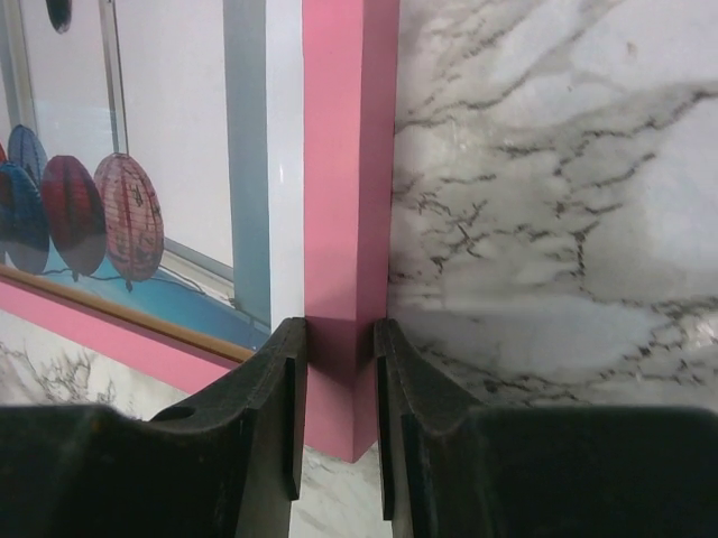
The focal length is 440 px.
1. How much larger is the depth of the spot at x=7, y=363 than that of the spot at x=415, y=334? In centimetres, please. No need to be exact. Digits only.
21
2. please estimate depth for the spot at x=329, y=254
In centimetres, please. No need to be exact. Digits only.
14
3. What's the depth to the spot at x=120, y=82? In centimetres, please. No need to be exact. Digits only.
19
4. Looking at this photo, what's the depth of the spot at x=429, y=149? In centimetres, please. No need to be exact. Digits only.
13
